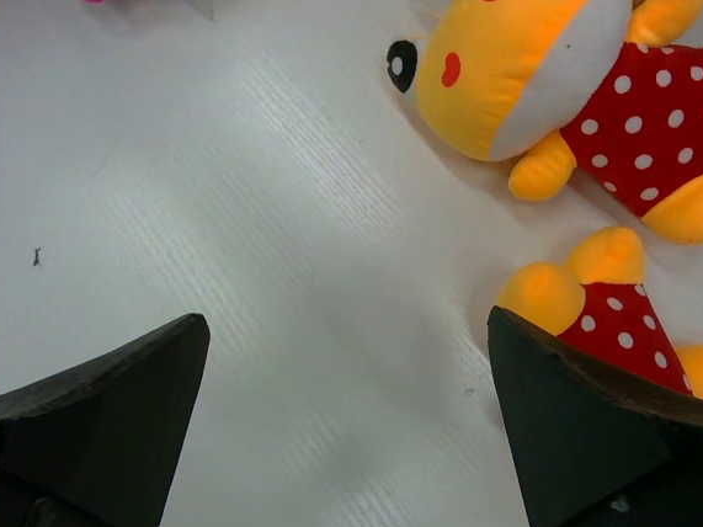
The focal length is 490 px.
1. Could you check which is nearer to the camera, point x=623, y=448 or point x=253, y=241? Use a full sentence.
In this photo, of point x=623, y=448 and point x=253, y=241, the one closer to the camera is point x=623, y=448.
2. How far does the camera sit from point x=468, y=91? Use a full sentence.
Seen from the camera, point x=468, y=91 lies at a depth of 23.2 cm.
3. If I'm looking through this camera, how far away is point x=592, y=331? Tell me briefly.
Along the camera's viewing axis, point x=592, y=331 is 21.9 cm out.
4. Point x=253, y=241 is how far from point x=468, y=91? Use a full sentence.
Measured point to point, point x=468, y=91 and point x=253, y=241 are 15.6 cm apart.
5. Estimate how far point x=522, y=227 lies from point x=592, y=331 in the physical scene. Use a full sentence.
Taking depth into account, point x=592, y=331 and point x=522, y=227 are 8.7 cm apart.
